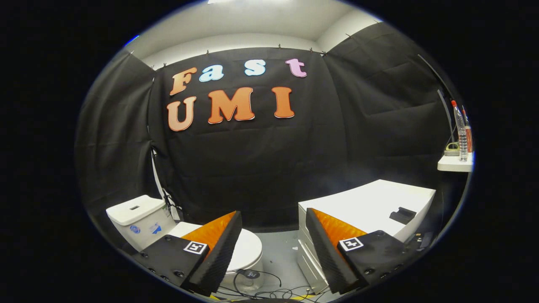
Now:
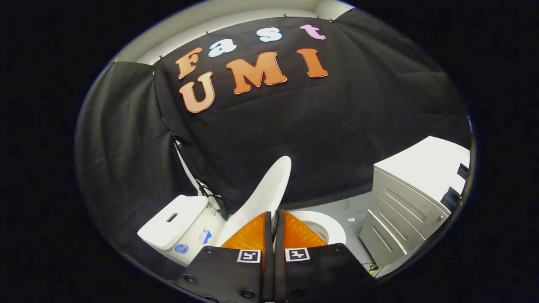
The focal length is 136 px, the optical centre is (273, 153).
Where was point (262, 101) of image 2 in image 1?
[229, 134]
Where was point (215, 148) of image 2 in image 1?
[183, 166]
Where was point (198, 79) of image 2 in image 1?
[184, 101]
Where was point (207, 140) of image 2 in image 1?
[178, 157]
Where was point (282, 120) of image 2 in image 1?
[241, 153]
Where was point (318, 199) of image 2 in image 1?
[269, 227]
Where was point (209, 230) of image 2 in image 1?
[160, 225]
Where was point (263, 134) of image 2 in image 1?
[223, 162]
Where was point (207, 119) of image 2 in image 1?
[182, 139]
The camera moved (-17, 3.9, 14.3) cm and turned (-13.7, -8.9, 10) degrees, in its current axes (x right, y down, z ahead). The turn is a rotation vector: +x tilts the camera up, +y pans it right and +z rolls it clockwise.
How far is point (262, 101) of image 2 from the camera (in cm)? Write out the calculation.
In image 1: (229, 134)
Lens distortion: too large to triangulate
Depth by eye ≈ 87.9 cm
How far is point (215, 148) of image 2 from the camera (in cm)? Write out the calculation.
In image 1: (183, 166)
Lens distortion: too large to triangulate
Depth by eye ≈ 104.0 cm
